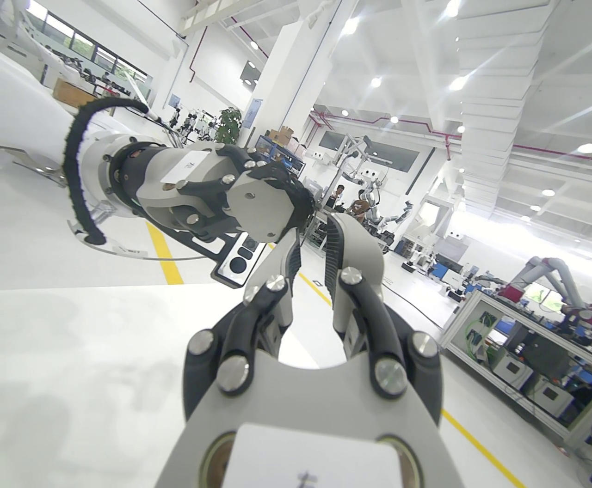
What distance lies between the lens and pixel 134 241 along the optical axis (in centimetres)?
158.8

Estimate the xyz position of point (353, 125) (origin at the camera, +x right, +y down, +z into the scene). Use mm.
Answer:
(1415, -3734, 7402)

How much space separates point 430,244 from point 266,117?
606.3 centimetres

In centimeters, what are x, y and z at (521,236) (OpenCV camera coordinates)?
(601.1, 23.2, 596.7)

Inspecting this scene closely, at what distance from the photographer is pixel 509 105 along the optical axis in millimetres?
3807

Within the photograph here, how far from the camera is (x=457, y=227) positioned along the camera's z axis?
670.2cm

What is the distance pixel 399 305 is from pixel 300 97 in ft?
15.75

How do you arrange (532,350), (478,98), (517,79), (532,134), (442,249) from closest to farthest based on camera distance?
(532,350)
(517,79)
(478,98)
(532,134)
(442,249)

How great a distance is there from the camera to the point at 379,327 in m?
0.07

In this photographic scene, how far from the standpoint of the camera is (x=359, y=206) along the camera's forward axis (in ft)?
12.67

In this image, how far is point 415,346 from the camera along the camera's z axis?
0.06 meters

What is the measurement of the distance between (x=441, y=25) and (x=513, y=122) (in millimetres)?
2272

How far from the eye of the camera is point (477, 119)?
4366mm

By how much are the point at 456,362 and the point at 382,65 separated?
245.52 inches

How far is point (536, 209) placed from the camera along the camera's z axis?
597.3cm

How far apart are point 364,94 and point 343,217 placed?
740.3 centimetres

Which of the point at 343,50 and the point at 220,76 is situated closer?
the point at 343,50

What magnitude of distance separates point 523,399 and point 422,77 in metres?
5.45

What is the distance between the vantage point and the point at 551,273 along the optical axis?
2.48 metres

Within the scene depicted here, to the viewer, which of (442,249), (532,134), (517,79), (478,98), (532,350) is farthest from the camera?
(442,249)

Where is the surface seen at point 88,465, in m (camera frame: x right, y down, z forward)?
(-0.210, 0.221, 0.186)

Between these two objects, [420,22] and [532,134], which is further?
[532,134]

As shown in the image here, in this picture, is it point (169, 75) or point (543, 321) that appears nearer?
point (543, 321)
